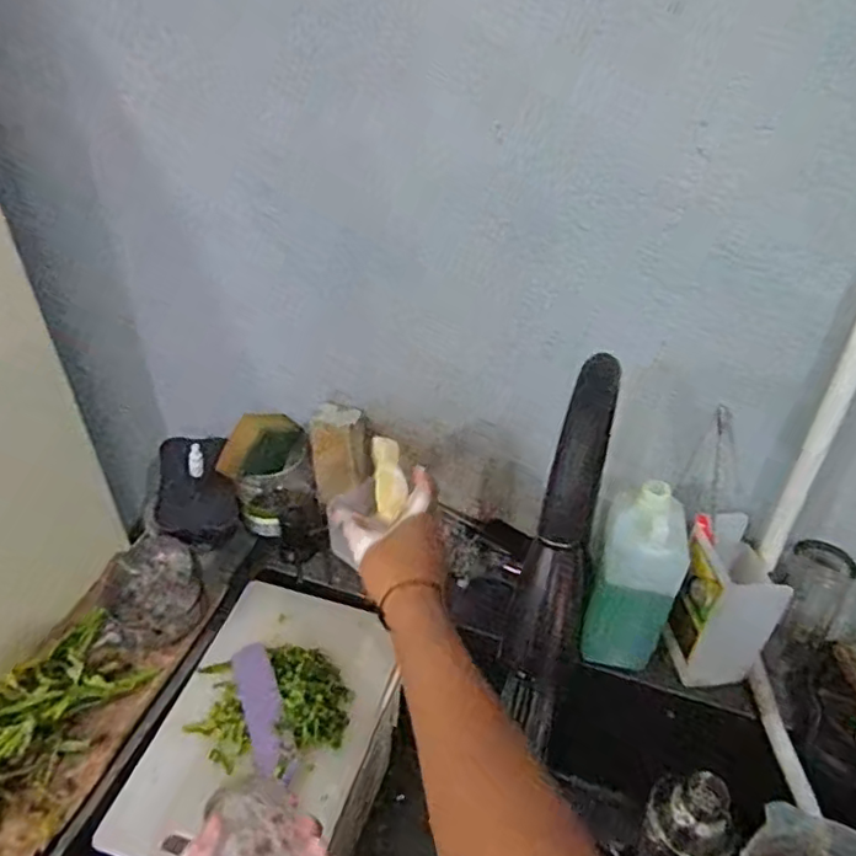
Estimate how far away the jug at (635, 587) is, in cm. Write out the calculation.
Edges: (660, 479), (617, 669)
Physical size ~ 19.9 cm
Size in pixels = sqrt((660 - 617)**2 + (669 - 479)**2) = 195 px
Focal length ~ 700 px
Depth = focal length * physical size / size in pixels = 700 * 19.9 / 195 = 71.4 cm
